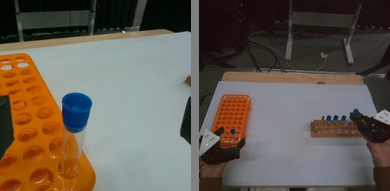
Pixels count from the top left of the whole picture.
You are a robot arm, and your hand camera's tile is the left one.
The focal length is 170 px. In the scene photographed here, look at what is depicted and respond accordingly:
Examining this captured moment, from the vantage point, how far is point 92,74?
34.7 centimetres

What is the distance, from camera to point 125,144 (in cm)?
22.2

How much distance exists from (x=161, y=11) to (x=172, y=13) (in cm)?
10.6

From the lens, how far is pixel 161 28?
4.667 feet

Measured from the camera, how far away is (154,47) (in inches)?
20.01

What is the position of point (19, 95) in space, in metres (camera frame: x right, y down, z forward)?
(-0.090, 0.001, 0.197)

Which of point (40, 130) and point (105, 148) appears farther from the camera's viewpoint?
point (105, 148)

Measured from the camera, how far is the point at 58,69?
0.34 metres

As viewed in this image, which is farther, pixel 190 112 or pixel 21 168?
pixel 21 168

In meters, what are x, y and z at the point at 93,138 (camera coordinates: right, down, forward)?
(-0.003, 0.055, 0.222)

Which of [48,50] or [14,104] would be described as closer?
[14,104]

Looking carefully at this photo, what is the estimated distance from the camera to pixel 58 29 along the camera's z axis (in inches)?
84.25

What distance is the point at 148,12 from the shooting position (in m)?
1.49

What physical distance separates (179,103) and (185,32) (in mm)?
482

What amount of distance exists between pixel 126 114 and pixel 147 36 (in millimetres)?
397

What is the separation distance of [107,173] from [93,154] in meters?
0.03

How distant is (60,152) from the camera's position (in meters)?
0.15
